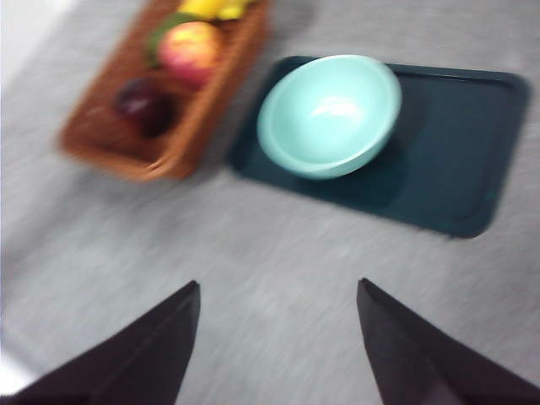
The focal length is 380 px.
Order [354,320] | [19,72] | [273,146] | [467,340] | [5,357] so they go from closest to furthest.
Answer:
[467,340], [354,320], [273,146], [5,357], [19,72]

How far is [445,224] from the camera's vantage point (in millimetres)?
312

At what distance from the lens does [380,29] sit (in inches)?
17.09

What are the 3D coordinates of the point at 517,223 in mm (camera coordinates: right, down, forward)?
(188, 17, 299)

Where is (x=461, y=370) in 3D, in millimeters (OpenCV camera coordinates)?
(35, 32, 72)

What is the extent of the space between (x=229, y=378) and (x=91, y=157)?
275mm

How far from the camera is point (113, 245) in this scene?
0.44 meters

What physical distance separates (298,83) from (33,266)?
0.39m

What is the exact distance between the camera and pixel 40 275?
46.0 centimetres

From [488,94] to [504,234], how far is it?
13.5 cm

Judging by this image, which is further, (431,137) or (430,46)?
(430,46)

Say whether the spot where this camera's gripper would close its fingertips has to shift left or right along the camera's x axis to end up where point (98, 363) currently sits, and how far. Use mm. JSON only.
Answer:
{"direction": "left", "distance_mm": 37}

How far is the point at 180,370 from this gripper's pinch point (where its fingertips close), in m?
0.04

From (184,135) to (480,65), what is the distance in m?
0.30

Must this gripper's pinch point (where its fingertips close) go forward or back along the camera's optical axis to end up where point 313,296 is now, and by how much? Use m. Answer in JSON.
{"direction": "forward", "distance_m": 0.208}

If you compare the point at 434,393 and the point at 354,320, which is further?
the point at 354,320

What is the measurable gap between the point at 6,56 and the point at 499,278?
83.9 centimetres

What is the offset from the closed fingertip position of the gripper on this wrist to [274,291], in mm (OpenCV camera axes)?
(-3, 53, 223)

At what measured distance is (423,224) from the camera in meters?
0.32

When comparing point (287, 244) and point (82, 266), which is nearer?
point (287, 244)

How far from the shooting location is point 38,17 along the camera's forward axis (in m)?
0.71

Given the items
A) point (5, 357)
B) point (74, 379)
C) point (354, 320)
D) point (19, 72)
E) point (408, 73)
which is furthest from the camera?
point (19, 72)

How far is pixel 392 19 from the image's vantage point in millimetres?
433

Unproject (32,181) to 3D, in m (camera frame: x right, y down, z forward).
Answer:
(-0.348, -0.028, 0.544)

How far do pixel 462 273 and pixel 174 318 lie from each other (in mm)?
264

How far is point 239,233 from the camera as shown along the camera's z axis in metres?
0.39

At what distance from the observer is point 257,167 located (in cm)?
41.1
